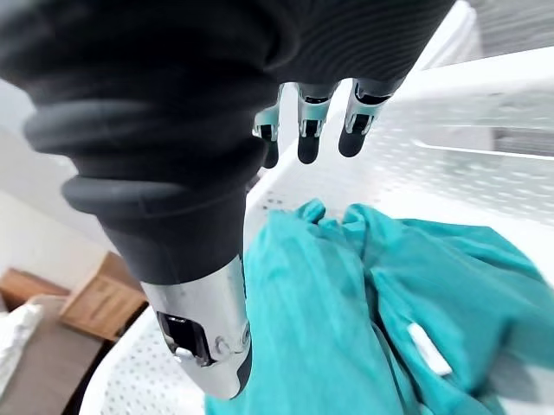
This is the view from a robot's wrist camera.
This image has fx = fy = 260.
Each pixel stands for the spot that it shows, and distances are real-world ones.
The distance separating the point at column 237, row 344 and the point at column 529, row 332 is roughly 0.17 m.
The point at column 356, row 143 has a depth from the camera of 0.16 m.
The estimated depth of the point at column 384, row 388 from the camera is 0.16 m.
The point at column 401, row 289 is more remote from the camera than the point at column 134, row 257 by 0.12 m.
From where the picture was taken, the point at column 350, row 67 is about 0.08 m away.
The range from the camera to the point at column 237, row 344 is 0.08 m.
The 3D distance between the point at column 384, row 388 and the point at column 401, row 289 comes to 0.06 m.
